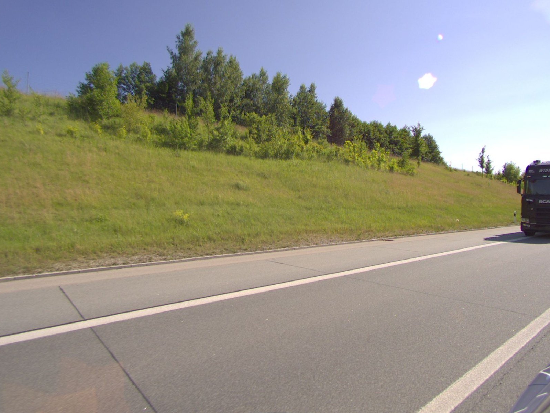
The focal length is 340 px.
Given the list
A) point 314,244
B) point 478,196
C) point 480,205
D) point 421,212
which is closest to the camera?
point 314,244

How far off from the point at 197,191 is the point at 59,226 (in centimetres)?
633

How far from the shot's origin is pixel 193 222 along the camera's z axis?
485 inches

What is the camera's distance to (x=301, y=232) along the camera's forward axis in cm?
1443

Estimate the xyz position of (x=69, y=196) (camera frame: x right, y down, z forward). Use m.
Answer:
(-6.95, -0.33, 11.59)

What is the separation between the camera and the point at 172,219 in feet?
39.9

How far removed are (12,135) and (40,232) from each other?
27.9 feet

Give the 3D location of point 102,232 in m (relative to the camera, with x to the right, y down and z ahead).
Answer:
(-5.14, 0.75, 10.25)

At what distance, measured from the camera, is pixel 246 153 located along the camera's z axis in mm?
24403

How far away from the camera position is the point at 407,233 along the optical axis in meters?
17.7

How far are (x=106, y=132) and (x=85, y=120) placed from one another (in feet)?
8.31

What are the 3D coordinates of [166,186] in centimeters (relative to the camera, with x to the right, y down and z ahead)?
(-476, -84, 1496)

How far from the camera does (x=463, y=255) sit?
10023 mm

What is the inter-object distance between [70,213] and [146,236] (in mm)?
2541

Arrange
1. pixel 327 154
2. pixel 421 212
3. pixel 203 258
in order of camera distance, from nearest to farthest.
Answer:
pixel 203 258 → pixel 421 212 → pixel 327 154

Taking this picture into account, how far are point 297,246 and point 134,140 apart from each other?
40.1 feet

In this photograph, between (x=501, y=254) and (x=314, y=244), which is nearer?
(x=501, y=254)

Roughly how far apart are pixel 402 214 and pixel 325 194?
16.5 feet

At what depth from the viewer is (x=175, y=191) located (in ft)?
48.6

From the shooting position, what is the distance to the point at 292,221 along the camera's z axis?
15.1 meters

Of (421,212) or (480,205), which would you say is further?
(480,205)

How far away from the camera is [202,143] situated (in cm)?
2246

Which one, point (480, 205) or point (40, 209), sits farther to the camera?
point (480, 205)
